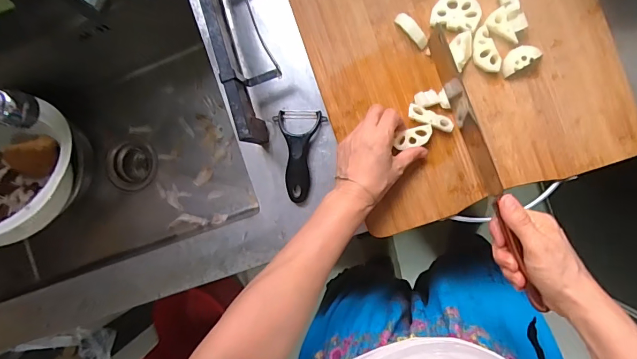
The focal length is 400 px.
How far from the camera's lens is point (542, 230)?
37.2 cm

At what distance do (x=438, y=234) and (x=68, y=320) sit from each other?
1063 mm

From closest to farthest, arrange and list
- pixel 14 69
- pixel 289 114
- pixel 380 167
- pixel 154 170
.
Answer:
pixel 380 167 → pixel 289 114 → pixel 14 69 → pixel 154 170

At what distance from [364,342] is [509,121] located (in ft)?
1.07

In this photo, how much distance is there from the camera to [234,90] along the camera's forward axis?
0.47 m

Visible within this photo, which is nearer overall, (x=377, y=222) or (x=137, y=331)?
(x=377, y=222)

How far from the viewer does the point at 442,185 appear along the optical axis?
506 mm

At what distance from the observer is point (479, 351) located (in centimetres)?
43.0

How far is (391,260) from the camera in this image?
1.34 meters

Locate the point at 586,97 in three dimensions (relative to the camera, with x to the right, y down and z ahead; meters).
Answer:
(0.327, -0.100, 0.493)

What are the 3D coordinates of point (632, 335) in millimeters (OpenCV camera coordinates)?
(248, 123, 318)

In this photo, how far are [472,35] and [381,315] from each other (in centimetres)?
39.1

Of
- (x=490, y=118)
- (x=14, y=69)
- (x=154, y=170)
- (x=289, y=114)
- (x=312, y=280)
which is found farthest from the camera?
(x=154, y=170)

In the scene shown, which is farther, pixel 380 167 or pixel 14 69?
pixel 14 69

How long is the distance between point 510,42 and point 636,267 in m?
0.51

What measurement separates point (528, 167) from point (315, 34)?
317 mm

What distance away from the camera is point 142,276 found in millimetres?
593

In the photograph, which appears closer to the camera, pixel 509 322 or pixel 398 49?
pixel 398 49

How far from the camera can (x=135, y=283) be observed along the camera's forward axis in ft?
1.95

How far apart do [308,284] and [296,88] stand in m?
0.29

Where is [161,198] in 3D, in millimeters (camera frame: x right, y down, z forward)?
(-313, 38, 804)

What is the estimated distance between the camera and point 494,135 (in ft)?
1.64

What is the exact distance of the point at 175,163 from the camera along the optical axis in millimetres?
810
